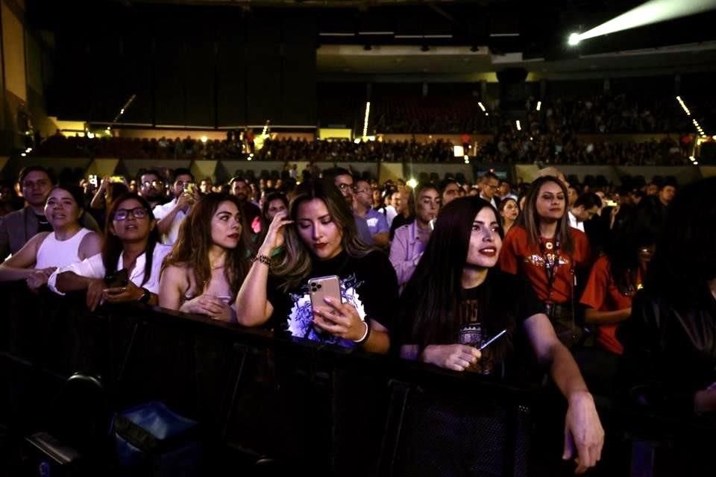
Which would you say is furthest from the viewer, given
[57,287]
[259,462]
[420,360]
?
[57,287]

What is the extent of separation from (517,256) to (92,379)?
2634 mm

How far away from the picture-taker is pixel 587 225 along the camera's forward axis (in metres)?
6.90

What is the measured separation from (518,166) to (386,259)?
15625 millimetres

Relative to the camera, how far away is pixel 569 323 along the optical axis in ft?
10.9

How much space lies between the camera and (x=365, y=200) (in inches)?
237

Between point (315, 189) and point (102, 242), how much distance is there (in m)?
1.98

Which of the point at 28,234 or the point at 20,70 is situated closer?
the point at 28,234

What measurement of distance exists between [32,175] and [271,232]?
3.37 meters

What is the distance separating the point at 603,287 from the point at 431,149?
53.4 ft

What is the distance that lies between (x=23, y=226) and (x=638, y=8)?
10815mm

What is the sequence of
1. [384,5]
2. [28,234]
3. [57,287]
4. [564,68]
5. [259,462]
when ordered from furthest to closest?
1. [564,68]
2. [384,5]
3. [28,234]
4. [57,287]
5. [259,462]

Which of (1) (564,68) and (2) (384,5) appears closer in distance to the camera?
(2) (384,5)

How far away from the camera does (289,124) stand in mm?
24438

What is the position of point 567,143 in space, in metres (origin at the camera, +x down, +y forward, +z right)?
(-3.57, 21.45, 7.88)

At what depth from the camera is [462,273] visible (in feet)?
7.40

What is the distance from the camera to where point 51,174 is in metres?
5.18

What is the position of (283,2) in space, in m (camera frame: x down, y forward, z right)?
(-9.25, 22.42, -2.94)

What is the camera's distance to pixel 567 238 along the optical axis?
3.79 metres

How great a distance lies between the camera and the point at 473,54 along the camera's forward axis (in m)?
25.3

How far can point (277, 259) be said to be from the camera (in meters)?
2.57

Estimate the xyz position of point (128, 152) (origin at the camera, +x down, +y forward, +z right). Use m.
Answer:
(-2.75, 18.28, -7.33)

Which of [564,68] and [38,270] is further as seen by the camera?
[564,68]
